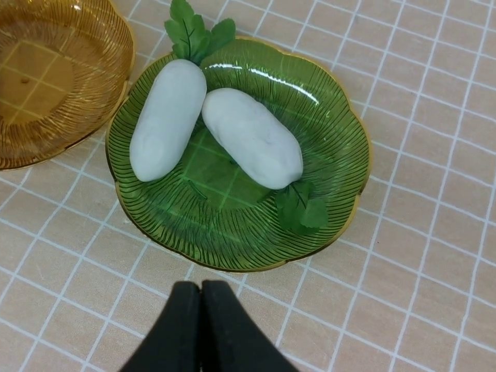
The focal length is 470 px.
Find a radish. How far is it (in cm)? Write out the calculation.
Location: (247, 129)
Opposite edges: (209, 92), (296, 181)
Span in the image = sqrt((296 - 209)**2 + (181 - 92)**2) = 124 px
Real span ~ 12.4 cm
Distance = focal length * real span / span in the image = 470 * 12.4 / 124 = 47.0 cm
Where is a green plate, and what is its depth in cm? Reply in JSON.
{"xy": [203, 211], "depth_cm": 46.8}
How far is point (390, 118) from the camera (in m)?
0.513
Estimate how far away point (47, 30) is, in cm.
54.8
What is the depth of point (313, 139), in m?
0.491
